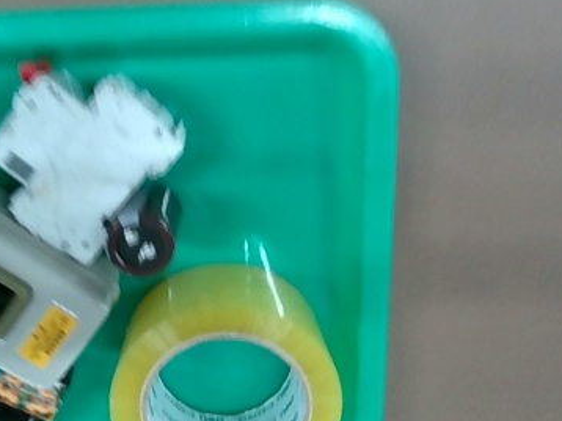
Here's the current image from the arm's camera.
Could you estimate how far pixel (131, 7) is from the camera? 25.7 centimetres.
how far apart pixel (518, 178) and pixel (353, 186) 9.1 centimetres.
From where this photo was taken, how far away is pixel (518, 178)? 32.4 centimetres.
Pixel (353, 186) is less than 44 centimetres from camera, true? Yes.
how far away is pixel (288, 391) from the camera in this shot 33.3 centimetres.
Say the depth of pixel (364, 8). 28.8 centimetres.
